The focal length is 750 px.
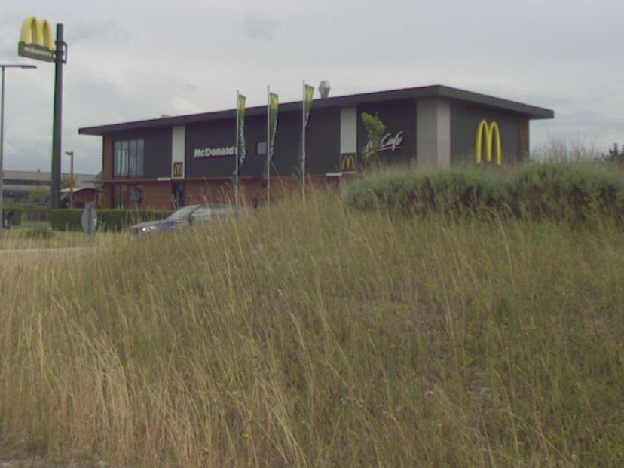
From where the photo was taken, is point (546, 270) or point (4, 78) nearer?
point (546, 270)

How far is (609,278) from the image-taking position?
21.8 feet

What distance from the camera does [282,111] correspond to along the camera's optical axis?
2194 inches

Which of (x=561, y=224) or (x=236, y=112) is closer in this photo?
(x=561, y=224)

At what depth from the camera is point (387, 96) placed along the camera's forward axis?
49732 mm

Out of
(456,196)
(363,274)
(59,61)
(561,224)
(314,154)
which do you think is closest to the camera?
(363,274)

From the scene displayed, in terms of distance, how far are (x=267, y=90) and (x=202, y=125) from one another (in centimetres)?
1246

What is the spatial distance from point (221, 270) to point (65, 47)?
7307 centimetres

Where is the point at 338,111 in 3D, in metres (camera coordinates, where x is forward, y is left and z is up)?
(54.62, -1.80, 8.64)

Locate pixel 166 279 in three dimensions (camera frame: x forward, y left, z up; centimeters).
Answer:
(819, 160, -48)

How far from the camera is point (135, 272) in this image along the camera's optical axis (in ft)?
30.6

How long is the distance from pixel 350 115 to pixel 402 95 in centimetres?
577

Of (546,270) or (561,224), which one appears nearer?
(546,270)

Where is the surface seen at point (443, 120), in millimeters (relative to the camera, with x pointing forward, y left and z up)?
(50142, -8423, 7203)

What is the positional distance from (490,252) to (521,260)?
1.61ft

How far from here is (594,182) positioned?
30.8 ft

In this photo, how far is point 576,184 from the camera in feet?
30.9

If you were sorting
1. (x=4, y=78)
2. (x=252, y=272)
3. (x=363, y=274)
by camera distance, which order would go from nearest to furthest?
(x=363, y=274) < (x=252, y=272) < (x=4, y=78)

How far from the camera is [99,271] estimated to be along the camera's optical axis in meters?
10.4

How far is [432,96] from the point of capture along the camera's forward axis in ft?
157

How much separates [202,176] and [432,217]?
181ft

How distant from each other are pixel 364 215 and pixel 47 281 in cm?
487

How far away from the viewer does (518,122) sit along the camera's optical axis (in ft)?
190
